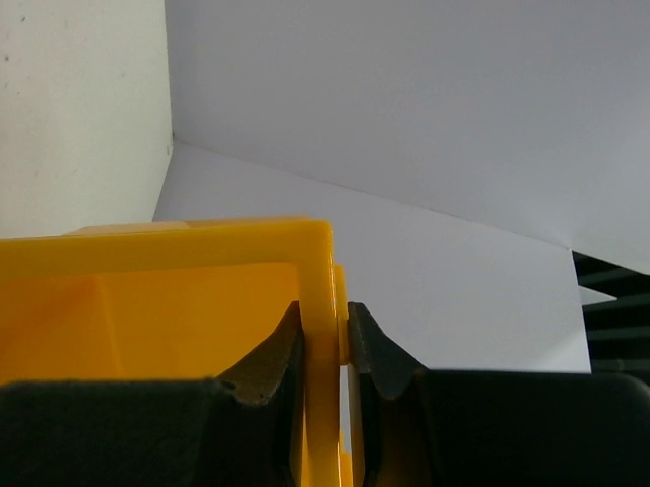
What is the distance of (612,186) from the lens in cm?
67.3

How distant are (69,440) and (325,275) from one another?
80 millimetres

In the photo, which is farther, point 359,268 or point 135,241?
point 359,268

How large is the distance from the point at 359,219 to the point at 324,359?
0.622 meters

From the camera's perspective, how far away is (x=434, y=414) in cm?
3.6

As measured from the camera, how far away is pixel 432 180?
69.1 cm

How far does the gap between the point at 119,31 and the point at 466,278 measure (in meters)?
0.673

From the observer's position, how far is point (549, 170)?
0.650 m

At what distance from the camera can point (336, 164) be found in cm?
67.2

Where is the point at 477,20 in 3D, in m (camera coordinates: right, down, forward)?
(0.160, -0.254, 0.438)

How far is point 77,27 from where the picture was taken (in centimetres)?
18.5

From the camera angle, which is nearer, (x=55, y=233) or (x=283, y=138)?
(x=55, y=233)

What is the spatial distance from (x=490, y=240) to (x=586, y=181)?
0.206 metres

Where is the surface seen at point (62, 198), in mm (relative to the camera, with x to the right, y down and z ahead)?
(-147, -28, 214)

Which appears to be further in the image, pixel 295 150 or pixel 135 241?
pixel 295 150

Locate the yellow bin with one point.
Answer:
[153,305]

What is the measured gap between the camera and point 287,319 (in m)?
0.117

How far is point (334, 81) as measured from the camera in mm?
523
